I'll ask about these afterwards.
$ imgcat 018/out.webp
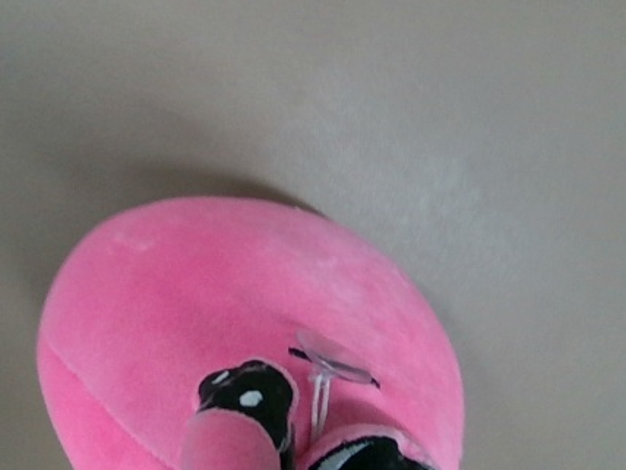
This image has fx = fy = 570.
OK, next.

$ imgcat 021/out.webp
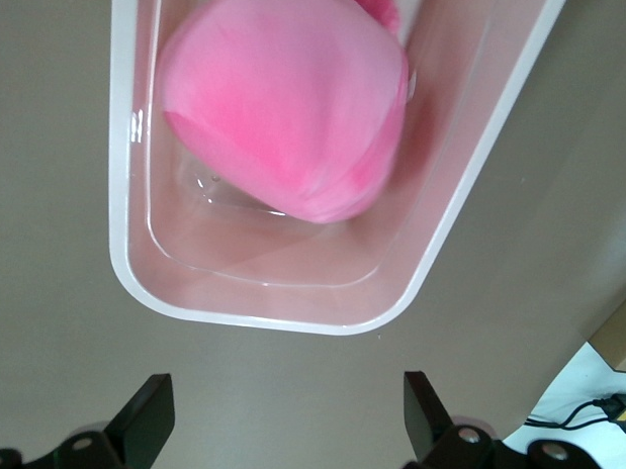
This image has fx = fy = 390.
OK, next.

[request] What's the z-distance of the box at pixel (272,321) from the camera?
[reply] 31.3 cm.
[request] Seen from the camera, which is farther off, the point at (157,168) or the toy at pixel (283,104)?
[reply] The point at (157,168).
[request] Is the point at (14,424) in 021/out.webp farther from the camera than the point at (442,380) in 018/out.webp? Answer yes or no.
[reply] Yes.
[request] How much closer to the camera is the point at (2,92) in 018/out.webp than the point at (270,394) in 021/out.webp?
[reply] 30.6 cm.
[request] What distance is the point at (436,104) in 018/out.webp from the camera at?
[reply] 29.8 cm.
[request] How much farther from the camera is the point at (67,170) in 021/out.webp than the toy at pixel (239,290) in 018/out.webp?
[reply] 12.7 cm.
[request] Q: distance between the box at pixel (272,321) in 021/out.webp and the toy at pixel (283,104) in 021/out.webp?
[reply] 16.6 cm.
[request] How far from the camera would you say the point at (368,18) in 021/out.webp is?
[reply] 26.4 cm.
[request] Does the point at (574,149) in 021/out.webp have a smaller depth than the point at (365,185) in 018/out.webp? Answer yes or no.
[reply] No.
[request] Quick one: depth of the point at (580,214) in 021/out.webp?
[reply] 48.4 cm.
